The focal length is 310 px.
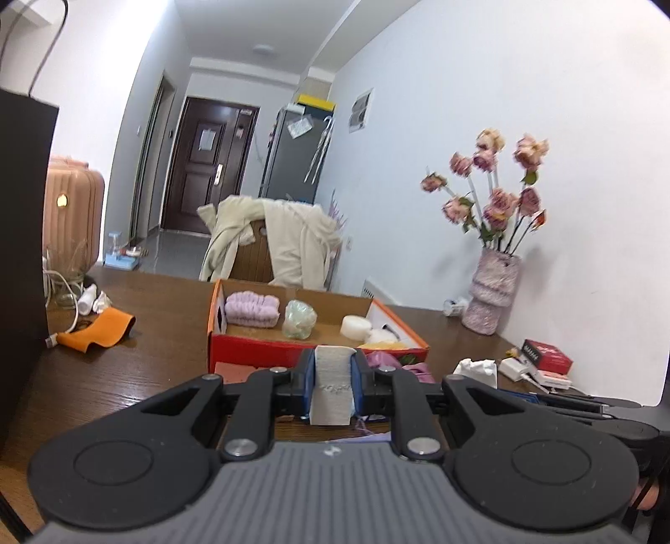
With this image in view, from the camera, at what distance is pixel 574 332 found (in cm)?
59.5

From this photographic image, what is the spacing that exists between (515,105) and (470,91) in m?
0.293

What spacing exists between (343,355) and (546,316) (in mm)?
786

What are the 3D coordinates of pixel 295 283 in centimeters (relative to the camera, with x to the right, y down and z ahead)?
(-15.2, 1.7, 123.3)

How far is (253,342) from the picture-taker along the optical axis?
1.219 feet

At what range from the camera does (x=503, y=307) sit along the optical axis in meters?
0.840

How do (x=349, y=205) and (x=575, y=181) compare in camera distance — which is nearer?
(x=575, y=181)

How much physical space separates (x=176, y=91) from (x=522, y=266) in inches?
170.96

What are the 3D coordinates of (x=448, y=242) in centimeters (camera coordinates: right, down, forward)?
(43.6, -13.9, 113.6)

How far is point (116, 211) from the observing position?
94.16 inches

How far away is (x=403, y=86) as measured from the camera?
158.9 centimetres

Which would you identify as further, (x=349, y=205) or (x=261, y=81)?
(x=261, y=81)

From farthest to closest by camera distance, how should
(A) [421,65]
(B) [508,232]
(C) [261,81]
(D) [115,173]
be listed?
(C) [261,81] → (D) [115,173] → (A) [421,65] → (B) [508,232]

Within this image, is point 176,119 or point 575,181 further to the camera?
point 176,119

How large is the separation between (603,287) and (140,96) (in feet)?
11.170

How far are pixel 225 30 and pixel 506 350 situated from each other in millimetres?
3871

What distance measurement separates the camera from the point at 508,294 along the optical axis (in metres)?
0.765

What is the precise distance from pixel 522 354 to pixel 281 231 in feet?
3.155

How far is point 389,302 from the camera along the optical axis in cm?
149.0

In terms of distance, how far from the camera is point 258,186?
4439 millimetres

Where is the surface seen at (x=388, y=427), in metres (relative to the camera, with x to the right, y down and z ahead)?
(0.069, 0.190, 0.363)

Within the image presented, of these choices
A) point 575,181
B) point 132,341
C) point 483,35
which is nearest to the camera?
point 132,341

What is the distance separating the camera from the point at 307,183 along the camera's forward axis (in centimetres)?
305.8
